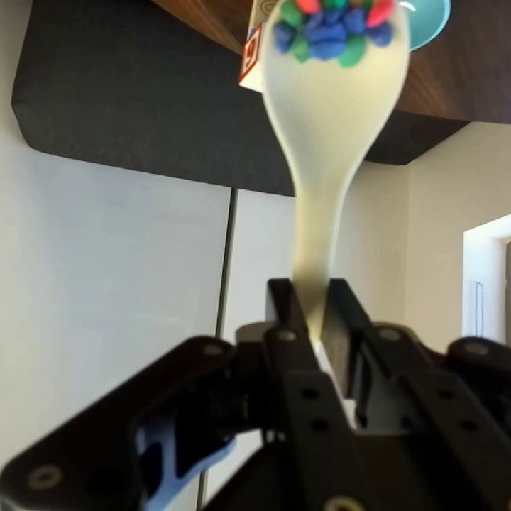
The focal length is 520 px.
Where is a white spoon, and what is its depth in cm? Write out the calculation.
Location: (329, 101)
Endpoints: (318, 341), (333, 59)
Apparent size = √((333 - 318)² + (341 - 59)²) = 282 px
Real size ≈ 8.7 cm
Distance from the camera = focal length × real size / apparent size = 520 × 8.7 / 282 = 16.0 cm
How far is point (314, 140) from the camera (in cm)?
15.4
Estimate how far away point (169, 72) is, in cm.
133.8
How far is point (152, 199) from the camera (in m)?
1.620
